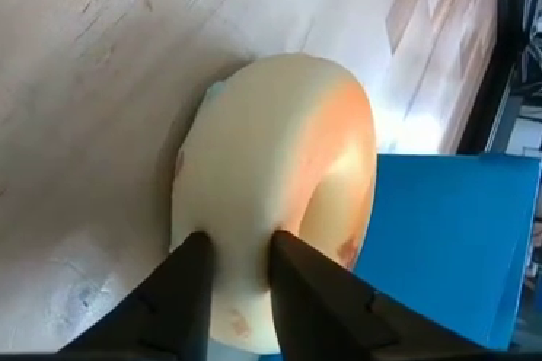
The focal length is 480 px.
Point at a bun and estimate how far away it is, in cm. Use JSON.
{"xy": [281, 181], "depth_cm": 9.2}
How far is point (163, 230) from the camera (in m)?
0.11
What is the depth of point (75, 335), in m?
0.10
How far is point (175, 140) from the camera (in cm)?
10.5
